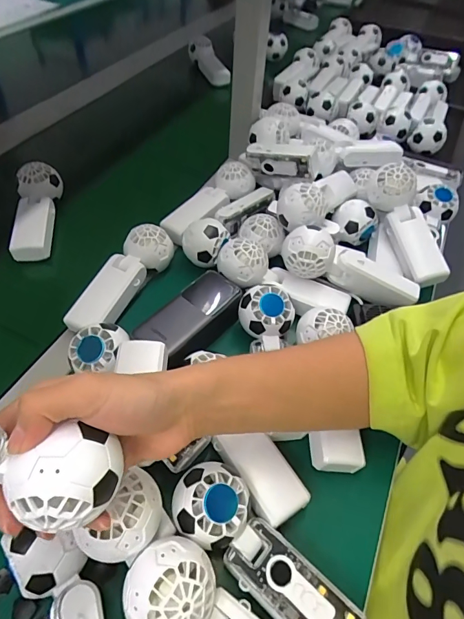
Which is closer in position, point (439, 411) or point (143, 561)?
point (143, 561)

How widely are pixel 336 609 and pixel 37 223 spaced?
54.3cm

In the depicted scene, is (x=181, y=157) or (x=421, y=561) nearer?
(x=421, y=561)

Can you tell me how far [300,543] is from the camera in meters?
0.340

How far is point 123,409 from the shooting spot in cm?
22.1

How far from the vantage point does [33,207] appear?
547 mm

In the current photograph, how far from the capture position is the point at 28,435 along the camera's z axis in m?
0.203

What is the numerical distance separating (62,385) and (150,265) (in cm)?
29.7

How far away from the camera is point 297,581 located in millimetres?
297

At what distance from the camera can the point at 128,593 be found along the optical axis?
262mm

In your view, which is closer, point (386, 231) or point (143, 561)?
point (143, 561)

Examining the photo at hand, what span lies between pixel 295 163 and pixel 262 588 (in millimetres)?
490

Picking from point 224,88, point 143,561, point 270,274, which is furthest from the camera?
point 224,88

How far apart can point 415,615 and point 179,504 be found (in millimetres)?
185

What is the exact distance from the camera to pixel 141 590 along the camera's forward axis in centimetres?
25.8

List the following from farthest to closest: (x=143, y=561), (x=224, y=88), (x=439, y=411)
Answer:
(x=224, y=88)
(x=439, y=411)
(x=143, y=561)

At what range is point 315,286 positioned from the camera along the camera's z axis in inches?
18.97

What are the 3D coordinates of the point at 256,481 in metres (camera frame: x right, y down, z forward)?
(0.022, 0.149, 0.338)

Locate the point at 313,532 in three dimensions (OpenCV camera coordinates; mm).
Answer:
(72, 198, 345)

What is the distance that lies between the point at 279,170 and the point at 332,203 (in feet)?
0.320

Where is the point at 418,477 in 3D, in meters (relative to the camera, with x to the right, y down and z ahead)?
(0.159, 0.143, 0.331)

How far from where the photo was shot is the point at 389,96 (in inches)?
31.00

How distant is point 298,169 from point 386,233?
0.151 meters
